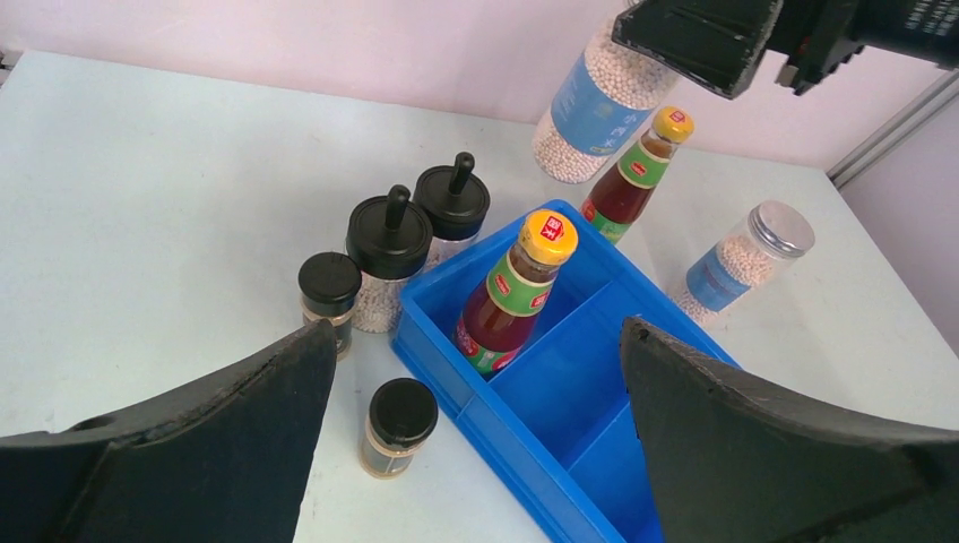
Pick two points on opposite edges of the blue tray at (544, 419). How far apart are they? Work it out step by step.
Actual size ≈ 20.6 cm
Opposite edges: (483, 456), (668, 300)
Size in pixels = √((668 − 483)² + (456 − 300)²) = 242 px
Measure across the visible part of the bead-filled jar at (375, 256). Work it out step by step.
Actual size ≈ 5.5 cm
Opposite edges: (347, 249), (421, 268)
Size in pixels = √((421 − 347)² + (268 − 249)²) = 76 px
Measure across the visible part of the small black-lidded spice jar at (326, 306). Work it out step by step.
Actual size ≈ 3.5 cm
Opposite edges: (301, 306), (353, 306)
Size in pixels = 353 − 301 = 52 px
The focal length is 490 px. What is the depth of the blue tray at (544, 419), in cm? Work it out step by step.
Distance from the camera = focal length × actual size / size in pixels = 490 × 20.6 / 242 = 41.7 cm
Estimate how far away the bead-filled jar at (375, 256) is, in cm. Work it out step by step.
Distance from the camera = focal length × actual size / size in pixels = 490 × 5.5 / 76 = 35.5 cm
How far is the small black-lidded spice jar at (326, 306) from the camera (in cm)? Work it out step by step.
Distance from the camera = focal length × actual size / size in pixels = 490 × 3.5 / 52 = 33.0 cm
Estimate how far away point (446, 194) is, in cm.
38.6
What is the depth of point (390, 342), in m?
0.42
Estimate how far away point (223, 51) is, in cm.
52.6
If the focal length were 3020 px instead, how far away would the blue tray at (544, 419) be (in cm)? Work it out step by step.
Distance from the camera = focal length × actual size / size in pixels = 3020 × 20.6 / 242 = 257.1 cm
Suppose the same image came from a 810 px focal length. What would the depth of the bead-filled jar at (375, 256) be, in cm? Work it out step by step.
Distance from the camera = focal length × actual size / size in pixels = 810 × 5.5 / 76 = 58.6 cm
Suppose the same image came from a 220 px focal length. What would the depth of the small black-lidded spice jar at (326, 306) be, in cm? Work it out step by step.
Distance from the camera = focal length × actual size / size in pixels = 220 × 3.5 / 52 = 14.8 cm
